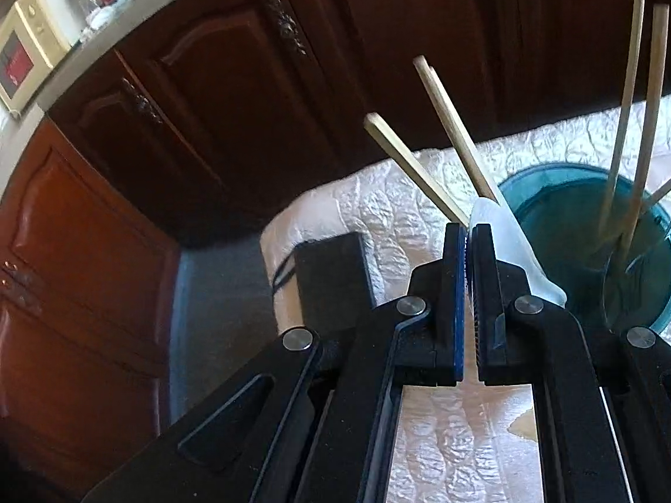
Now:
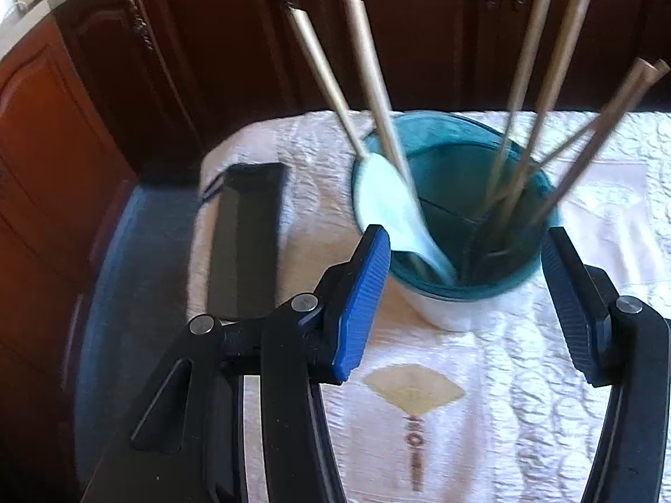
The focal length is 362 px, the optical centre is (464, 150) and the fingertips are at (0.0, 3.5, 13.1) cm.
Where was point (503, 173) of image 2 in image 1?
[614, 209]
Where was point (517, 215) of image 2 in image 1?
[633, 245]
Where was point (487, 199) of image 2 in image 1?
[598, 236]
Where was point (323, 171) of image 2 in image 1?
[404, 231]
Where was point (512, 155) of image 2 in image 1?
[621, 188]
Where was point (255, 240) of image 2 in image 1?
[350, 313]
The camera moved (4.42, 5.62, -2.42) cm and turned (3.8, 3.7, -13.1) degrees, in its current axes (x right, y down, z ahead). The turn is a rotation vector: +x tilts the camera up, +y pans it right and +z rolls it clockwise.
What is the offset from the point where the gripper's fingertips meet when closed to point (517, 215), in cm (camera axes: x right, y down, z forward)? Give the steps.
In image 1: (633, 245)
Lens distortion: too large to triangulate
Depth by eye: about 22.9 cm
Right of the camera = (x - centre x) * depth / focal length = (517 - 464) * 22.9 / 362 = 3.4 cm
Down from the camera = (y - centre y) * depth / focal length = (215 - 150) * 22.9 / 362 = 4.1 cm
Offset = (right, down, depth) - fingertips = (3.4, 4.1, 22.9) - (0.0, 3.5, 13.1) = (3.4, 0.6, 9.8) cm
Between the fingers? no
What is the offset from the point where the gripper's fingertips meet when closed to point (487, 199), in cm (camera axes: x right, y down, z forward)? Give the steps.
In image 1: (598, 236)
Lens distortion: too large to triangulate
Depth by eye: about 24.6 cm
Right of the camera = (x - centre x) * depth / focal length = (487 - 464) * 24.6 / 362 = 1.6 cm
Down from the camera = (y - centre y) * depth / focal length = (199 - 150) * 24.6 / 362 = 3.3 cm
Offset = (right, down, depth) - fingertips = (1.6, 3.3, 24.6) - (0.0, 3.5, 13.1) = (1.6, -0.2, 11.5) cm
Between the fingers? no
